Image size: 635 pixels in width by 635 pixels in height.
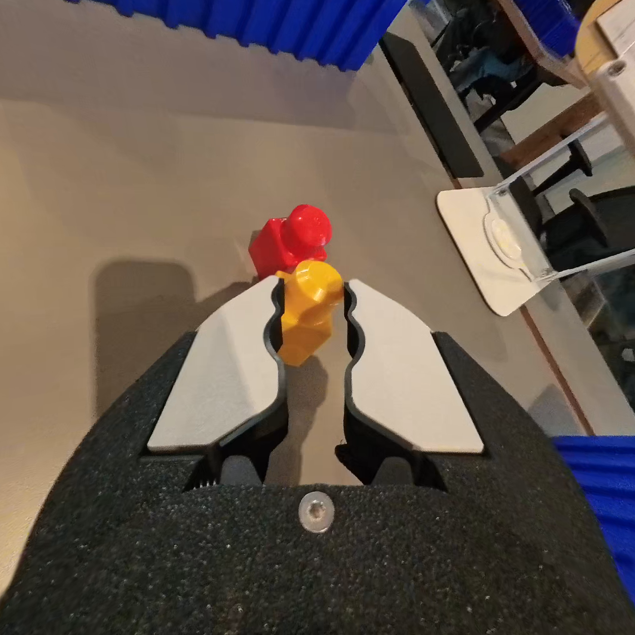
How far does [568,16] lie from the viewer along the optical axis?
1154mm

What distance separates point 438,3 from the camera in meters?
3.234

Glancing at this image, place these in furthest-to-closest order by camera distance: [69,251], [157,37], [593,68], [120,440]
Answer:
[593,68] → [157,37] → [69,251] → [120,440]

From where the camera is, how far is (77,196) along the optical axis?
159 millimetres

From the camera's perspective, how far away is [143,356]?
0.155 meters

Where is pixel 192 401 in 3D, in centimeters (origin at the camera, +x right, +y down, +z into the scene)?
(-3.0, 2.0, 7.2)

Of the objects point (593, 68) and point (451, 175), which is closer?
point (593, 68)

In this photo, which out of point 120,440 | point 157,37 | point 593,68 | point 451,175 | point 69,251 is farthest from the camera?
point 451,175

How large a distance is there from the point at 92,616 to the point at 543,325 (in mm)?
491

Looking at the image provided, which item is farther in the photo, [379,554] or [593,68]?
[593,68]

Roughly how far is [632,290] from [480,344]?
4.348 m

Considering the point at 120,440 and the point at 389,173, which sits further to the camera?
the point at 389,173

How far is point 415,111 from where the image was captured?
1.357 ft

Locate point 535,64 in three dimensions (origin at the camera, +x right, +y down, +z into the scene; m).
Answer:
(1.007, -1.172, 1.343)

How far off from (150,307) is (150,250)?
0.034m

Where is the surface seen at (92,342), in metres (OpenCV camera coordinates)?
(-0.108, 0.012, 0.145)

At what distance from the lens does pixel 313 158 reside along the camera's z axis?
0.267 m

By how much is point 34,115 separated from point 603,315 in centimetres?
384.6

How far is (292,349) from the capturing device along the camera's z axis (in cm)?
16.2

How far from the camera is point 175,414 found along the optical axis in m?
0.069

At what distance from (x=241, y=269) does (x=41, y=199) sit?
10.5 centimetres

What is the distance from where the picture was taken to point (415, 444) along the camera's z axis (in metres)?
0.064

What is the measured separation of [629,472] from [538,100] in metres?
3.950
